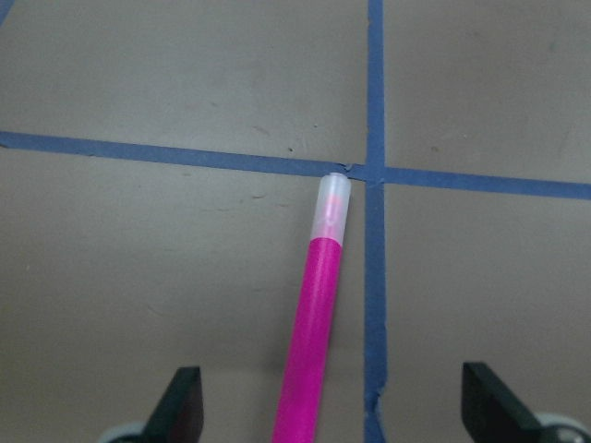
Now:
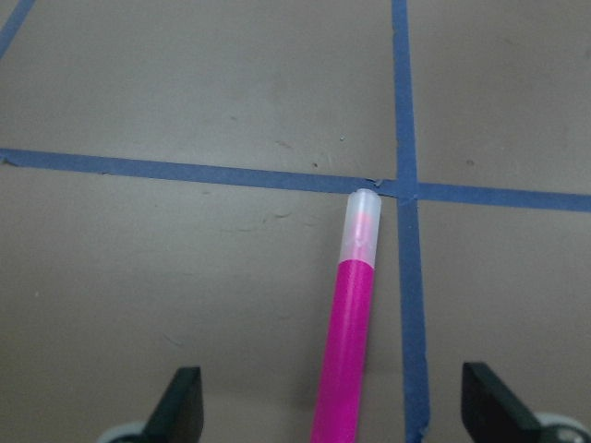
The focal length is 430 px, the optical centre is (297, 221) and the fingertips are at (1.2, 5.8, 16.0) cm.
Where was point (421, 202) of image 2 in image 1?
[387, 185]
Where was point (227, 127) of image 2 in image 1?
[208, 113]
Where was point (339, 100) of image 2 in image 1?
[314, 88]
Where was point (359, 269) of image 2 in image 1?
[329, 246]
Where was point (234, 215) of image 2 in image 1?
[213, 195]
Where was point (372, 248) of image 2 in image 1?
[341, 227]
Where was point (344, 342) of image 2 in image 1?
[312, 312]
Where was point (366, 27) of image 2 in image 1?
[342, 18]
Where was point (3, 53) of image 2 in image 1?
out of view
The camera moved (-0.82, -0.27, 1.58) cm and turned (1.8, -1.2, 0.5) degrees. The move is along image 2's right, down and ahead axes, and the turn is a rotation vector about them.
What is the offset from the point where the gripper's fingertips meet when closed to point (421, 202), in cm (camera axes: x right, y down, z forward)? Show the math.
In image 1: (387, 185)
Lens distortion: small
With the camera's turn undone = (387, 185) rotated by (-1.8, 1.2, -0.5) degrees = (396, 198)
Disparity in x = 396 - 421 = -25 px
Pixels from centre = 396 - 297 = 99 px
Depth = (focal length * move right - pixels from centre * move ahead) / disparity = (430 * (-0.82) - 99 * 1.58) / (-25) = (-352.6 - 156.42) / (-25) = -509.02 / (-25) = 20.4 cm
Right of the camera = (x - centre x) * depth / focal length = (421 - 297) * 20.4 / 430 = 5.9 cm
Down from the camera = (y - centre y) * depth / focal length = (202 - 221) * 20.4 / 430 = -0.9 cm
From the fingertips = (right, down, depth) - fingertips = (5.9, -0.9, 20.4) - (1.2, 5.8, 16.0) = (4.7, -6.7, 4.4) cm
If I closed now, would that point be between the fingertips? no
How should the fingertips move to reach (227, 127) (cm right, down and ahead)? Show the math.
In image 1: (208, 113)
Lens distortion: small
With the camera's turn undone = (208, 113) rotated by (-1.8, 1.2, -0.5) degrees = (217, 128)
Disparity in x = 217 - 227 = -10 px
Pixels from centre = 217 - 297 = -80 px
Depth = (focal length * move right - pixels from centre * move ahead) / disparity = (430 * (-0.82) - (-80) * 1.58) / (-10) = (-352.6 - (-126.4)) / (-10) = -226.2 / (-10) = 22.6 cm
Right of the camera = (x - centre x) * depth / focal length = (227 - 297) * 22.6 / 430 = -3.7 cm
Down from the camera = (y - centre y) * depth / focal length = (127 - 221) * 22.6 / 430 = -4.9 cm
From the fingertips = (right, down, depth) - fingertips = (-3.7, -4.9, 22.6) - (1.2, 5.8, 16.0) = (-4.9, -10.7, 6.6) cm
If I closed now, would that point be between the fingertips? no
